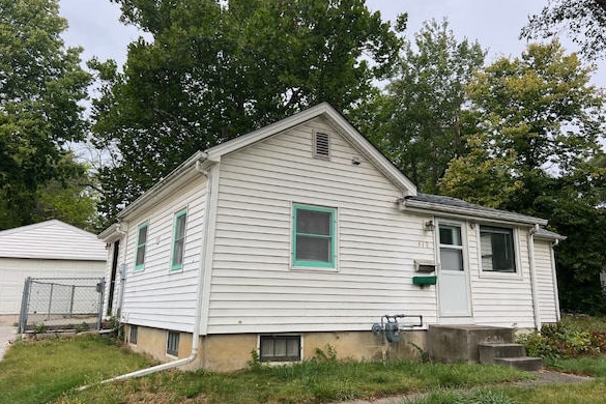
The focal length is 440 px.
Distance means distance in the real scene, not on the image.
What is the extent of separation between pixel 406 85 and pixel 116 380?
28.3 m

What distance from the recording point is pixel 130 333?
35.1ft

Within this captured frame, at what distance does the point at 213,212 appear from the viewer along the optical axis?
7.06 meters

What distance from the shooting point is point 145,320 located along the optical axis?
30.9 ft

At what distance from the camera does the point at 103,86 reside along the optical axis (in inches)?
874

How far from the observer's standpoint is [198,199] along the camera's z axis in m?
7.57

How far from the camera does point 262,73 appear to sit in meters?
18.6

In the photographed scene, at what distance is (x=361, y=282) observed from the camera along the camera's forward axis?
8.26 meters

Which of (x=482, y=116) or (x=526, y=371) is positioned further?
(x=482, y=116)

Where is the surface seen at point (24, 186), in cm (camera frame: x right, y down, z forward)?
(-1609, -87, 2554)

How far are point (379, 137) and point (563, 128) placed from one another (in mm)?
10419

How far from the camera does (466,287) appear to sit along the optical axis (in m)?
9.67

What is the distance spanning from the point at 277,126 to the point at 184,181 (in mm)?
1978

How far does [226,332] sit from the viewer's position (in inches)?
268

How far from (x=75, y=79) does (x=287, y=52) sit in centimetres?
1556

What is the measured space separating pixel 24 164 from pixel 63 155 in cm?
298

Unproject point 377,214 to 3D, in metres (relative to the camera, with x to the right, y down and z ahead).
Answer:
(1.48, 0.26, 8.80)

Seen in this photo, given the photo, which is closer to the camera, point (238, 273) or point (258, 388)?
point (258, 388)

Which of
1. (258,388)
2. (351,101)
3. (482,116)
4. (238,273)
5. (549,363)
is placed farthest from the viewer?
(482,116)

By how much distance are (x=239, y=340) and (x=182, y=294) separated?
4.24ft

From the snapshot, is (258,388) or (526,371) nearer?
(258,388)

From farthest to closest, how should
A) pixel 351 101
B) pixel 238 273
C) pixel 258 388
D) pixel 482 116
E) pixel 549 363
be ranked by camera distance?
pixel 482 116, pixel 351 101, pixel 549 363, pixel 238 273, pixel 258 388

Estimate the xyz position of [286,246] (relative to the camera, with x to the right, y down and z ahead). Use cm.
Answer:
(-29, 76, 762)
